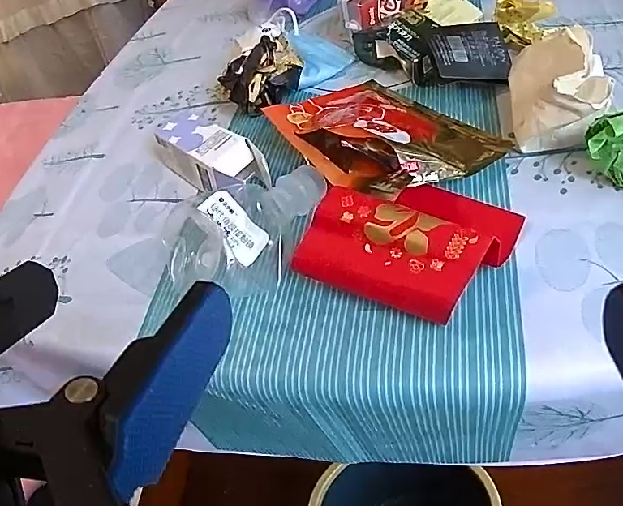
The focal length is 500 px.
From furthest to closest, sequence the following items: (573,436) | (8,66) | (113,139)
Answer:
(8,66)
(113,139)
(573,436)

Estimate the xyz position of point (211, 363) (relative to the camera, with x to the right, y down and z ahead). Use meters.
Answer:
(-0.025, 0.028, 0.121)

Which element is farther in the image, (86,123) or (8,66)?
(8,66)

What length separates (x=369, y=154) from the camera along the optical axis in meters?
0.316

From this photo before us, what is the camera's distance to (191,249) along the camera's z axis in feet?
0.945

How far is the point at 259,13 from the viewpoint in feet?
1.818

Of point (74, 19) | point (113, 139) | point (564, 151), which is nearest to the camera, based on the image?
point (564, 151)

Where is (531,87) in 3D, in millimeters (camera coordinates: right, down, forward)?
(153, -113, 310)

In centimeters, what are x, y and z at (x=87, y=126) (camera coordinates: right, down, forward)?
(-25.8, -12.6, 51.2)

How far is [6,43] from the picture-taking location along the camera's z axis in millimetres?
1449

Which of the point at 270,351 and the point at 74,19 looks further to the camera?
the point at 74,19

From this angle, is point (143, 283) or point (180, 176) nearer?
point (143, 283)

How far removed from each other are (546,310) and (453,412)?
0.249 feet

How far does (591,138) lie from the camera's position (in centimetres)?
26.9

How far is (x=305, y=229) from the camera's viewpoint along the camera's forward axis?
32.6 cm

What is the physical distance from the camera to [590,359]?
0.228m

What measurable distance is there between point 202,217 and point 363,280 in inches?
4.00

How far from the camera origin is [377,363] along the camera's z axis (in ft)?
0.868

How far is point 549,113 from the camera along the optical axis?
0.289 meters

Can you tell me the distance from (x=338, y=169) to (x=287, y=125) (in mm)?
60

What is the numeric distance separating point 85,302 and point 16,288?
22.4 cm

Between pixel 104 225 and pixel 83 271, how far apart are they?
4.6 cm

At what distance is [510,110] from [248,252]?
23.2cm
